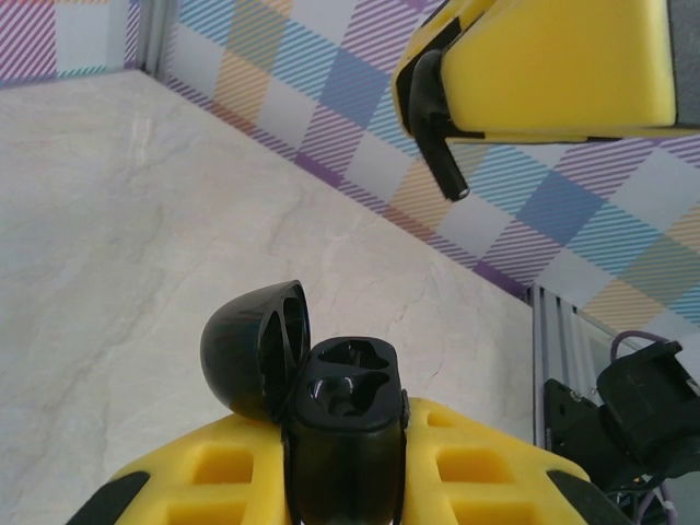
(1) Distance between the open black case at x=345, y=406 and the point at x=412, y=473 please
[centimetres]
Solution: approximately 2.2 centimetres
(2) Distance between the point at x=526, y=207 and the point at x=46, y=328 please
[centimetres]
Solution: approximately 60.4 centimetres
(3) Distance between the point at x=85, y=225 and the point at x=558, y=107 please
[centimetres]
Solution: approximately 42.5 centimetres
